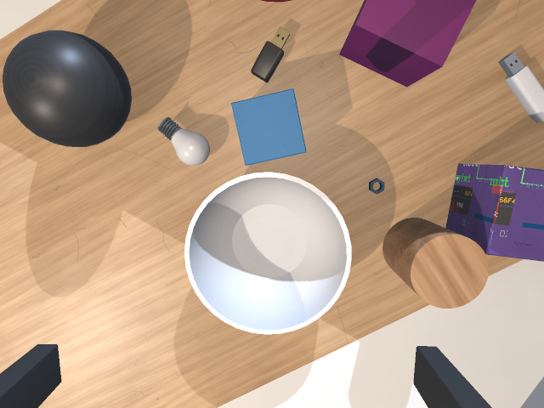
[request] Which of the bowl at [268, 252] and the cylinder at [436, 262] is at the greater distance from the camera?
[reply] the bowl
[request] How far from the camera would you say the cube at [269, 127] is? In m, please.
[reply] 0.199 meters
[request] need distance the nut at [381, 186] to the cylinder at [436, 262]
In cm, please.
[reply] 6.7 centimeters
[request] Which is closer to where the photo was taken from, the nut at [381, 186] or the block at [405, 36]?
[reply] the block
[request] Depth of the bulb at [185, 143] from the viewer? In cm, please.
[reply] 21.8 centimeters
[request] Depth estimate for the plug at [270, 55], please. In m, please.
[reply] 0.220 meters
